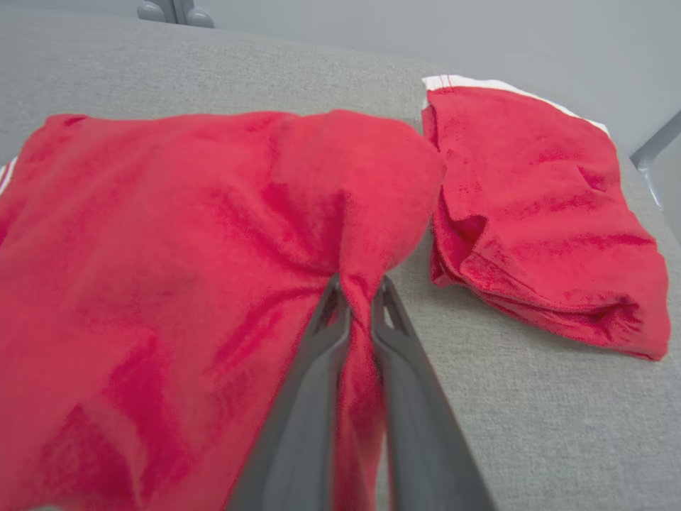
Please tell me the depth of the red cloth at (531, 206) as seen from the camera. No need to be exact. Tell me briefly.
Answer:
Depth: 182 mm.
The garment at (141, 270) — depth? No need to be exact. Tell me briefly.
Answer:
Estimated at 114 mm.
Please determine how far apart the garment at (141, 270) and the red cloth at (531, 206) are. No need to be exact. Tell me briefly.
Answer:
That's roughly 180 mm.
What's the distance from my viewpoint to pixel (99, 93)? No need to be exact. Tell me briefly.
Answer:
Close to 227 mm.
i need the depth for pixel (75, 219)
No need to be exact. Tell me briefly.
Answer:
Its depth is about 123 mm.
